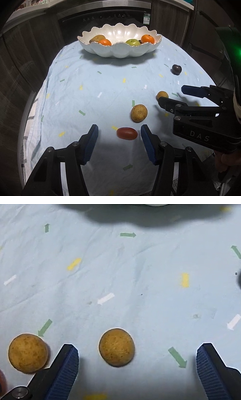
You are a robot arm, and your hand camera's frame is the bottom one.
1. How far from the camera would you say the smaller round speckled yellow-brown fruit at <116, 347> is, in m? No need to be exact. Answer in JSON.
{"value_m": 0.13}
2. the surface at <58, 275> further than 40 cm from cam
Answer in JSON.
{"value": false}
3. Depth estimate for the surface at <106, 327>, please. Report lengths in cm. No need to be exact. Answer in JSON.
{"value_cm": 16}
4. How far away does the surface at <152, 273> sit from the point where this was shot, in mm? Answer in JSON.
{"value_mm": 178}
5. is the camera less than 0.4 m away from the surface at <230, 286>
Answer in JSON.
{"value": true}
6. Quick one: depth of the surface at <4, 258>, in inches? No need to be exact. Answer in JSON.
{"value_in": 8}
